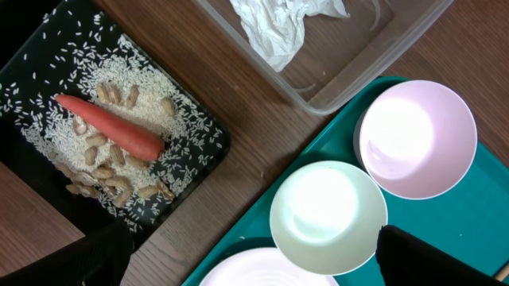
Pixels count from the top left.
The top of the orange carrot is 3 cm above the table.
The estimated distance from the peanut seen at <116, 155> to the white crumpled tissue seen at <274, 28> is 23 cm.
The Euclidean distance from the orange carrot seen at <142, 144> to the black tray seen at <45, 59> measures 15 cm.
